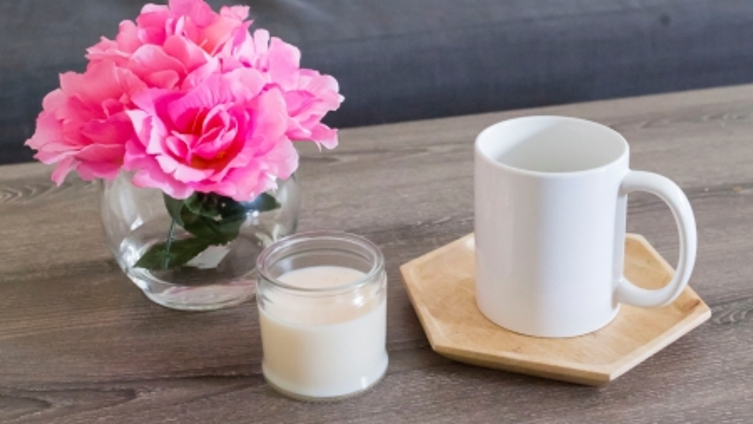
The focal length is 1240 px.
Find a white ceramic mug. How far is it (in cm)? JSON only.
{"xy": [563, 227], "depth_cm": 65.6}
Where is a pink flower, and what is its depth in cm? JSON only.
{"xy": [211, 138], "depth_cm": 64.2}
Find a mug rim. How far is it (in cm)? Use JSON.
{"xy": [551, 173], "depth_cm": 65.0}
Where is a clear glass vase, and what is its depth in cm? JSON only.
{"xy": [191, 248], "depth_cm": 71.1}
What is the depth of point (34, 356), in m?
0.70
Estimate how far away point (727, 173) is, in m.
0.89
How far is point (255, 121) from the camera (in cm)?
65.3
